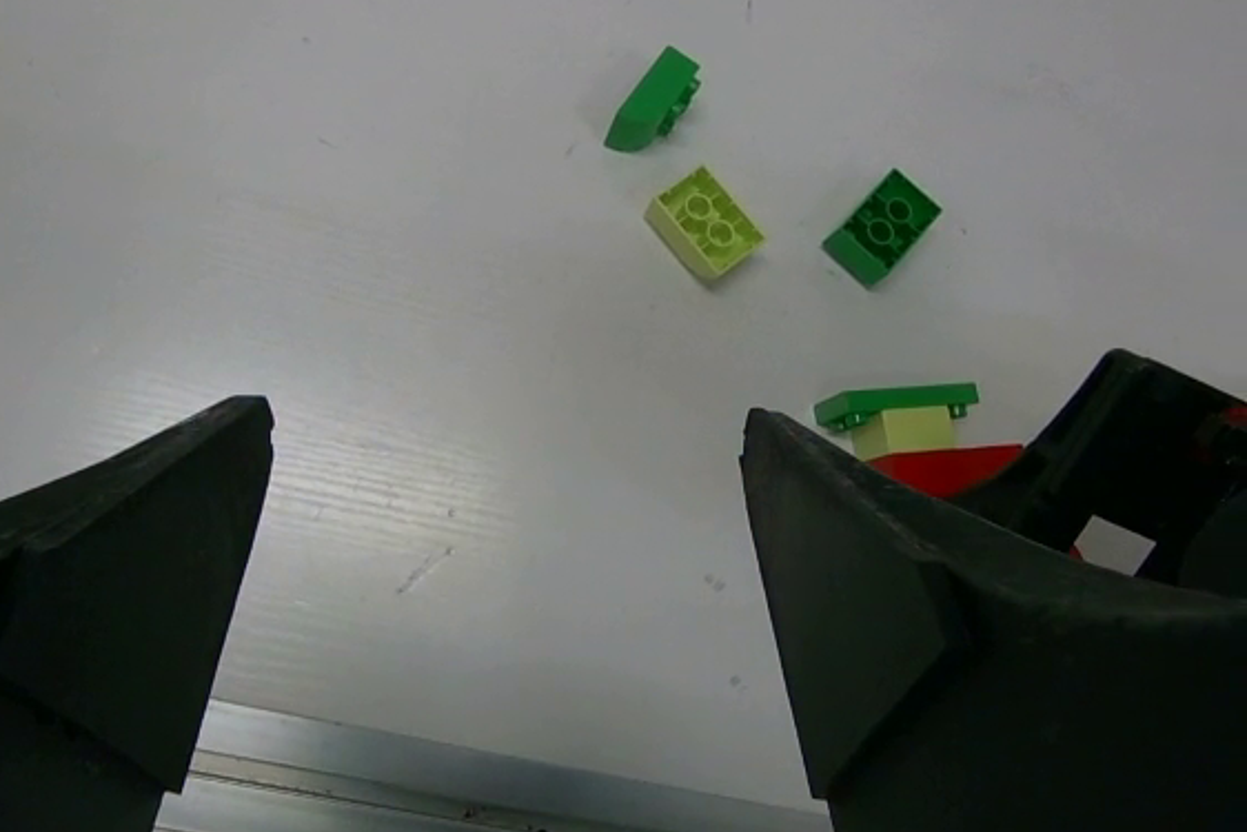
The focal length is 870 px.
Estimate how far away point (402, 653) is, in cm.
35.3
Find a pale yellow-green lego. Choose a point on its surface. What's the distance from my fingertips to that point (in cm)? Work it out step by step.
Where the fingertips would meet: at (501, 425), depth: about 14.9 cm
Pale yellow-green lego: at (697, 218), depth: about 40.1 cm
Forward = object depth - fingertip depth = 40.1 - 14.9 = 25.2 cm
Right of the fingertips: about 8.0 cm
Down from the fingertips: about -6.7 cm
Distance = sqrt(forward^2 + right^2 + down^2) = sqrt(25.2^2 + 8.0^2 + (-6.7)^2) = 27.3 cm
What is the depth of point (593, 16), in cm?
45.0
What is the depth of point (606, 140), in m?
0.42
